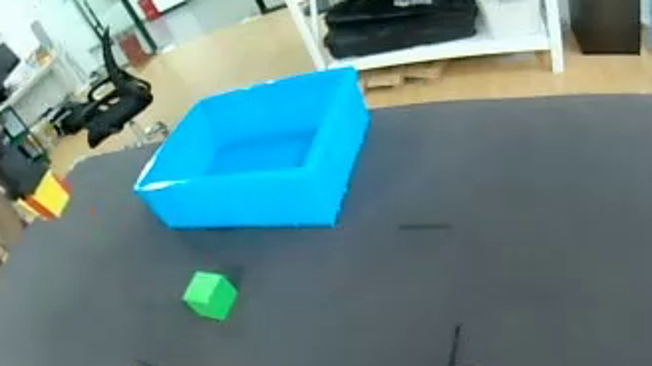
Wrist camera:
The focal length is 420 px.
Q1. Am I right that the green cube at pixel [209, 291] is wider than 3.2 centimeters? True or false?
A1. true

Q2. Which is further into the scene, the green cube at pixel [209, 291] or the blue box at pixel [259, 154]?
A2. blue box

